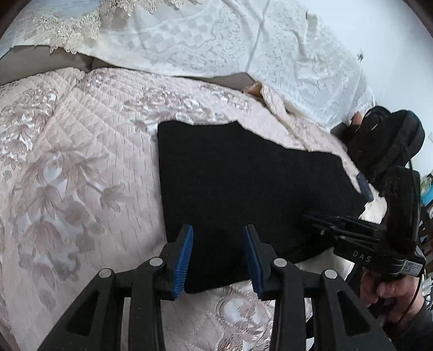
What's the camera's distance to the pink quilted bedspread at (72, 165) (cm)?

Depth: 13.7 cm.

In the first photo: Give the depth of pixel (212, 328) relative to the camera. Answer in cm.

Looks like 9.1 cm.

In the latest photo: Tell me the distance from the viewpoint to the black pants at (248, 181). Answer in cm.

20.5 cm or so.

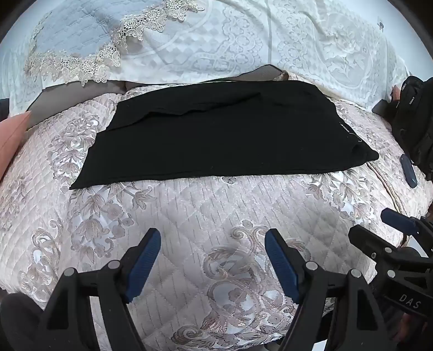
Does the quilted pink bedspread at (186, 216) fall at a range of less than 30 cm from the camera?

yes

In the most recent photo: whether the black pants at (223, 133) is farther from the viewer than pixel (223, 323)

yes

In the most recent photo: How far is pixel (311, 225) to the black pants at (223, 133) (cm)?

I'd say 18.9 cm.

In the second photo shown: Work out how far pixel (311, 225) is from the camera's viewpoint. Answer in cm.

17.4 cm, roughly.

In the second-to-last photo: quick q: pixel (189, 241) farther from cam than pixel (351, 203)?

no

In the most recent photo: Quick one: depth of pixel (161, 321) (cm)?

10.5 cm or so.

